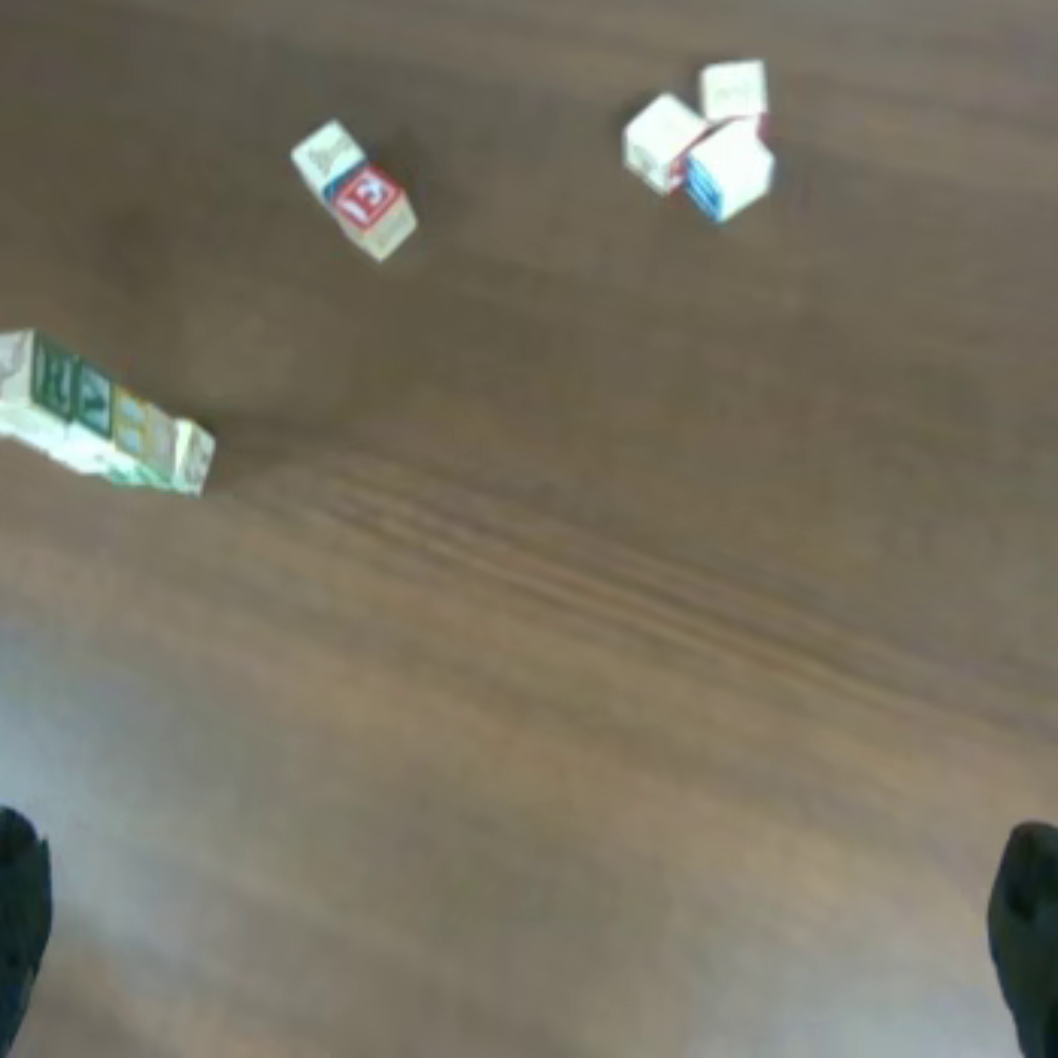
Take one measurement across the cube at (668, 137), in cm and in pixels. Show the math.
Real span ≈ 4.0 cm
Edges: (636, 175), (690, 113)
Apparent span = √((690 − 636)² + (175 − 113)²) = 82 px
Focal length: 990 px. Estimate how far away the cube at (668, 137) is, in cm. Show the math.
Depth = focal length × real span / apparent span = 990 × 4.0 / 82 = 48.3 cm
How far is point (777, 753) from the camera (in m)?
0.440
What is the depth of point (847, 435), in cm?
47.6
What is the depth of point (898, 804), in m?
0.427
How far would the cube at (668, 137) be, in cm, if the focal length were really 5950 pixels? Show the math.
Depth = focal length × real span / apparent span = 5950 × 4.0 / 82 = 290.2 cm
